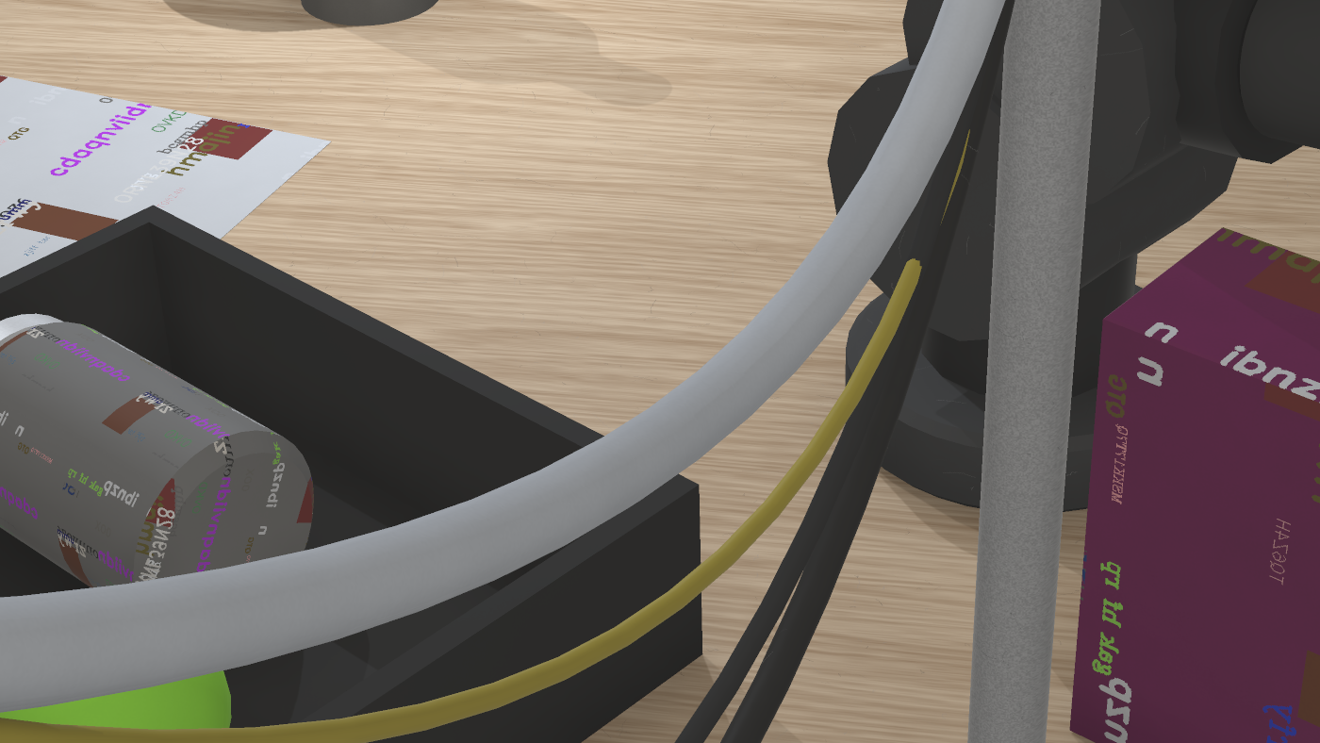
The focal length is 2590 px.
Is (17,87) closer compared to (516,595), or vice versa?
(516,595)

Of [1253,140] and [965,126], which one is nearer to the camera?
[965,126]

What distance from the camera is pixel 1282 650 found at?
0.807m

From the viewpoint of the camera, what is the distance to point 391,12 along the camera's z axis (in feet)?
4.487

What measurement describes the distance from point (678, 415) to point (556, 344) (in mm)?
659

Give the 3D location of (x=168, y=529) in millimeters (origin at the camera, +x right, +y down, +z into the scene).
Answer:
(-169, 54, 889)

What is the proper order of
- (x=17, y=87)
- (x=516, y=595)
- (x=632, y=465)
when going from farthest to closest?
1. (x=17, y=87)
2. (x=516, y=595)
3. (x=632, y=465)

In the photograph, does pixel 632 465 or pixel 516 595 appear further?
pixel 516 595

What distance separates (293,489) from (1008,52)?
39.6 centimetres

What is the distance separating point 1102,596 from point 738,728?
0.352m

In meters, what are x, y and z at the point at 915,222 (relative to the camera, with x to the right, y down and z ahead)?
(0.095, -0.055, 0.960)

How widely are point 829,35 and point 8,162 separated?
42.0 centimetres

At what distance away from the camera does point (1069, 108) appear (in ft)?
2.029

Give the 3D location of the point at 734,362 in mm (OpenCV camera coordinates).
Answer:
(14, -2, 469)

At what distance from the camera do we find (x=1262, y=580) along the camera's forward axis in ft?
2.625

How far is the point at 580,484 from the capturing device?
0.410 metres

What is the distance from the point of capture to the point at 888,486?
101.1 centimetres

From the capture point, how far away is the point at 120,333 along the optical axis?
3.472 feet

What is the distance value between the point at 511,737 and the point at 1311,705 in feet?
0.847

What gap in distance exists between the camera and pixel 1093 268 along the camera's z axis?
37.25 inches

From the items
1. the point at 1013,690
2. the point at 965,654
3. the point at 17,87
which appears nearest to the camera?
the point at 1013,690

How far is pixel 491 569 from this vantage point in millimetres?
382

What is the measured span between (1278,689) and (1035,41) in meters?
0.293
